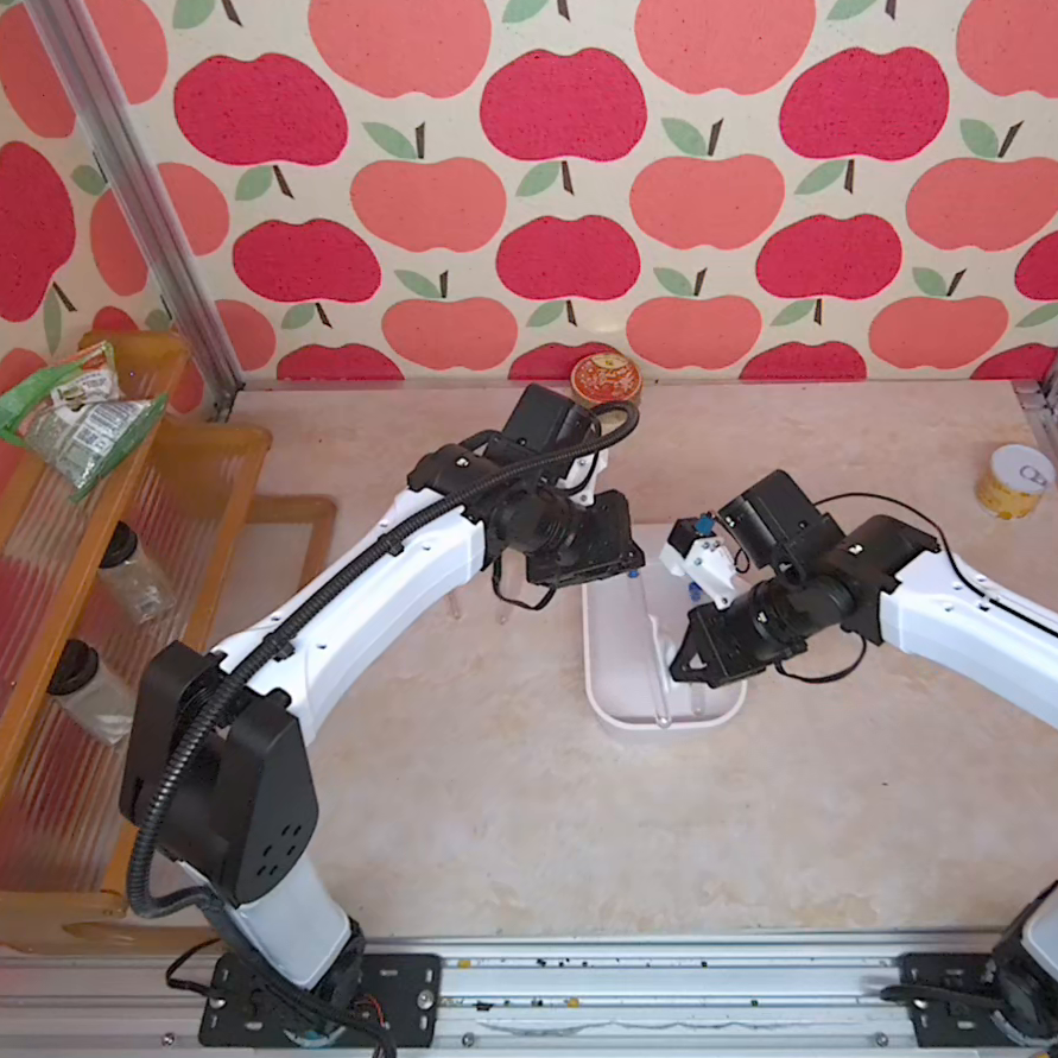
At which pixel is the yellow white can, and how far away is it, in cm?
(1015, 479), 105.3 cm
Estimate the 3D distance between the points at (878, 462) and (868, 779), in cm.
42.8
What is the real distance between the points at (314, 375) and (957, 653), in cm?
98.9
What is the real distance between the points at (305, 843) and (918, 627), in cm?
39.9
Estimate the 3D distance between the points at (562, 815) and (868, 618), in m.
0.421
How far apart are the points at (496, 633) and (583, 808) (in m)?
0.216
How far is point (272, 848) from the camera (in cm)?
46.8
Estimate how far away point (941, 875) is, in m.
0.824
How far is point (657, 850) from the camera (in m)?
0.838
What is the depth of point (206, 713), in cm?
43.8
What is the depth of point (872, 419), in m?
1.194
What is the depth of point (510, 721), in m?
0.920
